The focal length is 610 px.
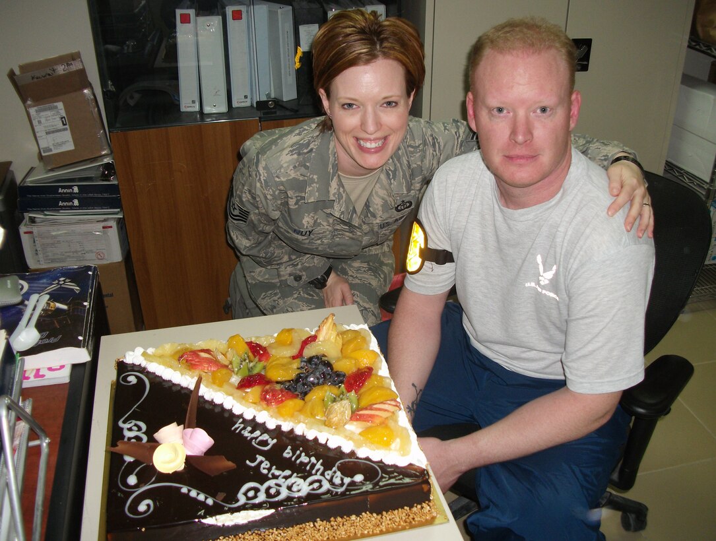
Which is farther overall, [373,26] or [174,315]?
[174,315]

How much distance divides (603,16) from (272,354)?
188 cm

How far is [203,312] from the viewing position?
268cm

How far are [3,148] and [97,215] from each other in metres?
0.59

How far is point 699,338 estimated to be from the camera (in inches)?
103

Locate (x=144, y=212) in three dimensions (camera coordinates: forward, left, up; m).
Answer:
(2.40, 0.84, 0.23)

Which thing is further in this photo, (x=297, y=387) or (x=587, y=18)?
(x=587, y=18)

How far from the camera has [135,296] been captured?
2.67 meters

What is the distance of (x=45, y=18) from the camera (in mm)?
2441

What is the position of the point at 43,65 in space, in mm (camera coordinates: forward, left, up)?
(2439, 1254, 816)

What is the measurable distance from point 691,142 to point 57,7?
2.69 metres

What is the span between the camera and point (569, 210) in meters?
1.22

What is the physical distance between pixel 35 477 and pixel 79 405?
0.20m

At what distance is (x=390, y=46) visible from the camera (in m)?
1.54

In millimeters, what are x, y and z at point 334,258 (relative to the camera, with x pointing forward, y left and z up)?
(2035, 77, 41)

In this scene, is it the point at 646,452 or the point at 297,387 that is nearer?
the point at 297,387

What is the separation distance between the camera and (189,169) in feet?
7.80

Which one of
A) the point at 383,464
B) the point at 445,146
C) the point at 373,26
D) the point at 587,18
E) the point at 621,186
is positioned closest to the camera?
the point at 383,464

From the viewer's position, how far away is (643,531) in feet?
5.93

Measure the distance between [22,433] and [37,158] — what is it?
2072mm

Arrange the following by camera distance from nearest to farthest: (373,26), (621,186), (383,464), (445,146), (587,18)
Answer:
(383,464)
(621,186)
(373,26)
(445,146)
(587,18)

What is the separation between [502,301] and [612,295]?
0.29 meters

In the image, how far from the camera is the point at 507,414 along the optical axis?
138 cm
